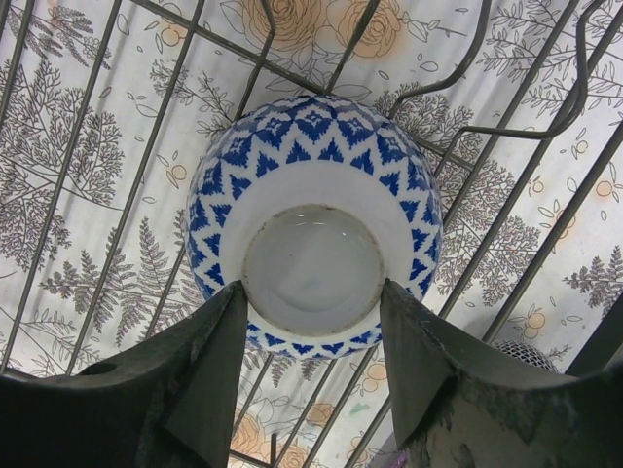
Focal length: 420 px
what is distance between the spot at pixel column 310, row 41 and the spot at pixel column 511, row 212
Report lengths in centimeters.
13.4
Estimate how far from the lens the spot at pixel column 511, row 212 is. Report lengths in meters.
0.221
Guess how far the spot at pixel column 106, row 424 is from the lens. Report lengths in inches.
2.0
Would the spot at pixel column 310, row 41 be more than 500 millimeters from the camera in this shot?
no
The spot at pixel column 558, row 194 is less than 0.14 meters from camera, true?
no
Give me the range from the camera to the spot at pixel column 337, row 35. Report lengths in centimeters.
19.6
